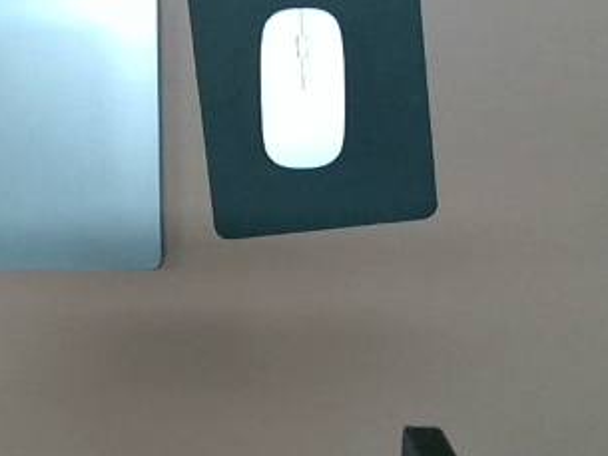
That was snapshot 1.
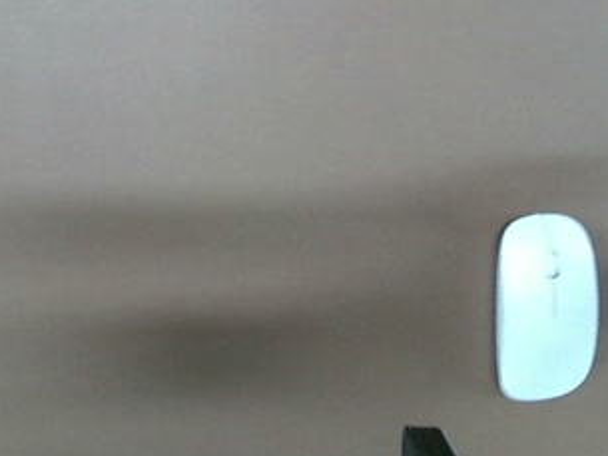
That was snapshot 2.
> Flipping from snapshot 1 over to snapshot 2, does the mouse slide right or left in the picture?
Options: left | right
right
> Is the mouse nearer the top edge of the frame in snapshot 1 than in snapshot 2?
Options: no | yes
yes
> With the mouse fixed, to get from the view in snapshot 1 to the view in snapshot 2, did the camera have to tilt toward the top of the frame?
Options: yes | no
yes
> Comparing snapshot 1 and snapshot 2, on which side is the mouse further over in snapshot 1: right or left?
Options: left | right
left
